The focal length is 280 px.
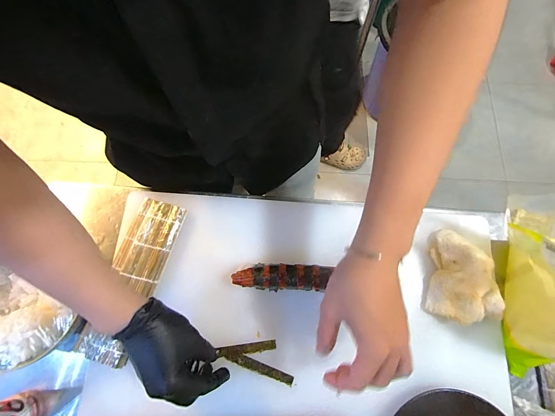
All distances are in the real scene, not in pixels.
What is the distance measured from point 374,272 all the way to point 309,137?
277mm

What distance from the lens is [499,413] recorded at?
37.4cm

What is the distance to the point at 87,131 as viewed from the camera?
1456mm

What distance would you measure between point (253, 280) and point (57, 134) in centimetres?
145.7

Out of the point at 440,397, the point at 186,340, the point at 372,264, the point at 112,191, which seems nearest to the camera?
the point at 372,264

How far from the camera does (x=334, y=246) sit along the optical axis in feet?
1.53

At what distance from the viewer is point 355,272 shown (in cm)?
28.9

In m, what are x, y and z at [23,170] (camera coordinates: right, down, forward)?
(-0.266, -0.039, 0.294)

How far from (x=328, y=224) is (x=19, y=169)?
404 millimetres

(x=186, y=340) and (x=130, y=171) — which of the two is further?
(x=130, y=171)

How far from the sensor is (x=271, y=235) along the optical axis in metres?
0.46

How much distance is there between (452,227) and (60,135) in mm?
1640

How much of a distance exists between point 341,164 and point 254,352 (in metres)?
1.14

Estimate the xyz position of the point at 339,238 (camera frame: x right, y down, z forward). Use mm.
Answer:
(103, 50, 470)

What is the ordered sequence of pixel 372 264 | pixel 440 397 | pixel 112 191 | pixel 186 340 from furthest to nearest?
pixel 112 191 → pixel 440 397 → pixel 186 340 → pixel 372 264

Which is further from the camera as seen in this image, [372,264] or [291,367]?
[291,367]

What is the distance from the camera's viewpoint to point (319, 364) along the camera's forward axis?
40.0 cm

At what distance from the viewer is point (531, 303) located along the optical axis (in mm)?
405

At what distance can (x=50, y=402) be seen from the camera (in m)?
0.41

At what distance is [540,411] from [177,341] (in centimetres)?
50.7

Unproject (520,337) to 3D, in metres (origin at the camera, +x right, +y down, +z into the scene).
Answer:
(0.351, 0.188, 0.408)

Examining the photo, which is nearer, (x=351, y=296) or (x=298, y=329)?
(x=351, y=296)

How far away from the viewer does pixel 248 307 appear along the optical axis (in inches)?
16.80
